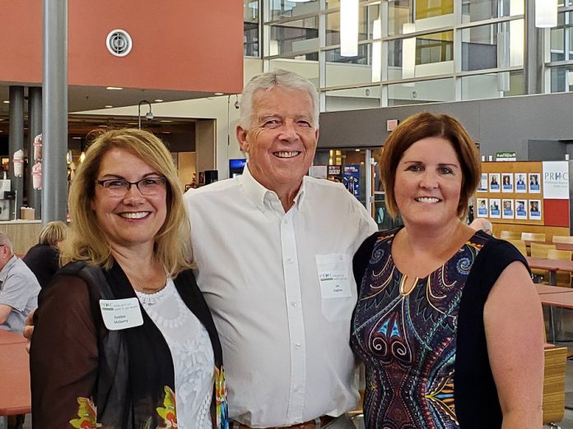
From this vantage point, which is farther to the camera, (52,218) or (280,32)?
(280,32)

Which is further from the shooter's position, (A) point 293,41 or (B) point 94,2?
(A) point 293,41

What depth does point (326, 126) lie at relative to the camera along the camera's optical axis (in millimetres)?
19172

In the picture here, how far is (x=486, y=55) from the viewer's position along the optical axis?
55.4ft

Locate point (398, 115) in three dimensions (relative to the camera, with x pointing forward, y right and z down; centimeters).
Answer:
(1734, 229, -203)

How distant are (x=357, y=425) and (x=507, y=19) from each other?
549 inches

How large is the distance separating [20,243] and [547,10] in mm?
7016

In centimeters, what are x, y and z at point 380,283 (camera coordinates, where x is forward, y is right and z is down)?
(254, 28, 21)

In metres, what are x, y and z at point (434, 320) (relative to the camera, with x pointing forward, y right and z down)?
(2.32, 0.40, 0.29)

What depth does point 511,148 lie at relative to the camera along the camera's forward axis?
14.8 m

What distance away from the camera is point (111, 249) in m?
2.23

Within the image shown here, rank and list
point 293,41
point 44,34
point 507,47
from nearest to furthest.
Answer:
point 44,34, point 507,47, point 293,41

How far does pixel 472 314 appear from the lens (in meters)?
2.26

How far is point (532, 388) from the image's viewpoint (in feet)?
7.22

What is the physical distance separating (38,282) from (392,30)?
14228 millimetres

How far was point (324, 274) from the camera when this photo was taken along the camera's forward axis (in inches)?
105

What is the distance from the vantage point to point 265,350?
2553 millimetres

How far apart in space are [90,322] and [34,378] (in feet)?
0.61

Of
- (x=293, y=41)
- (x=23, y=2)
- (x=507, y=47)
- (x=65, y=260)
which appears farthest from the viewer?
(x=293, y=41)

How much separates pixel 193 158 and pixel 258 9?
4.67 metres

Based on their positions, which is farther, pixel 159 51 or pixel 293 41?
pixel 293 41

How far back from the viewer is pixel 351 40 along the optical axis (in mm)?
12594

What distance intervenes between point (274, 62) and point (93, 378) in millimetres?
20381
